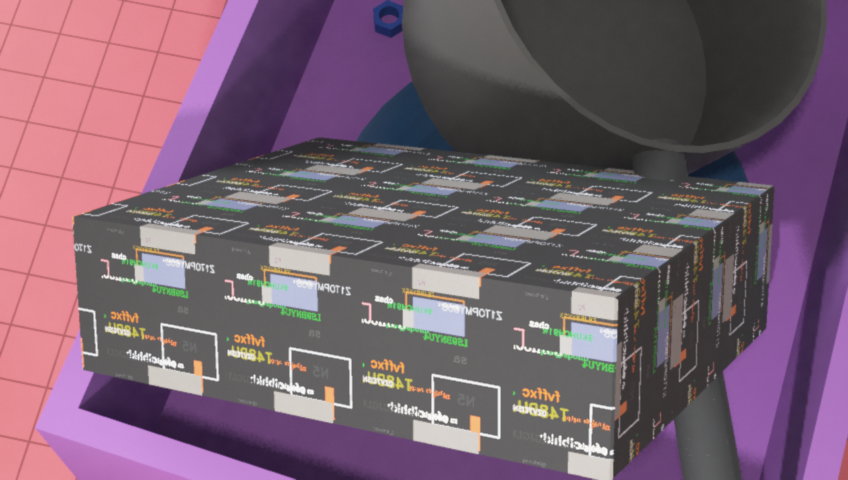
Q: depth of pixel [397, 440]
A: 696mm
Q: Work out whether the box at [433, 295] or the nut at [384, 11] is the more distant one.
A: the nut
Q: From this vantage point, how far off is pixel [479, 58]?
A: 625mm
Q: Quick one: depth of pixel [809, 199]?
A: 746mm
